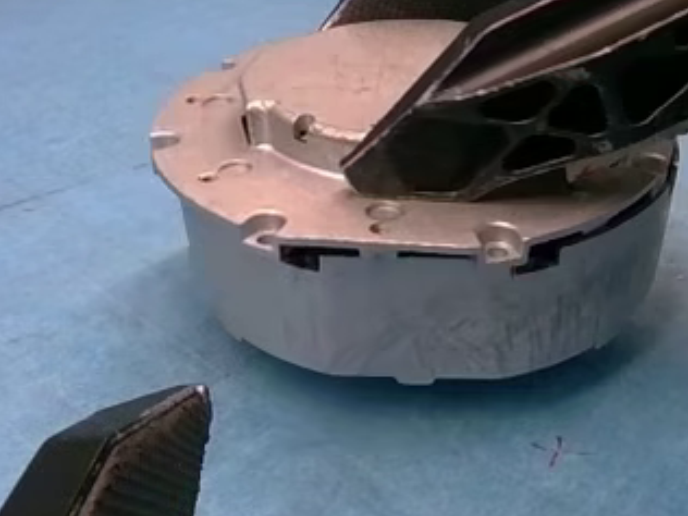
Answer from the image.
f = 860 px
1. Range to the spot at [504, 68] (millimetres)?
Roughly 109 millimetres from the viewpoint.
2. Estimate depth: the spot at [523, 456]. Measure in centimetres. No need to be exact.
Somewhere near 13 centimetres.
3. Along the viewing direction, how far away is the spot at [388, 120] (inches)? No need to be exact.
Estimated at 5 inches.
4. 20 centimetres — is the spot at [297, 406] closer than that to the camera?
yep
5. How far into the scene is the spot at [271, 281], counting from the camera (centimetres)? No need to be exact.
I'd say 13 centimetres.
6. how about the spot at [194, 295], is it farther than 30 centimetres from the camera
nope
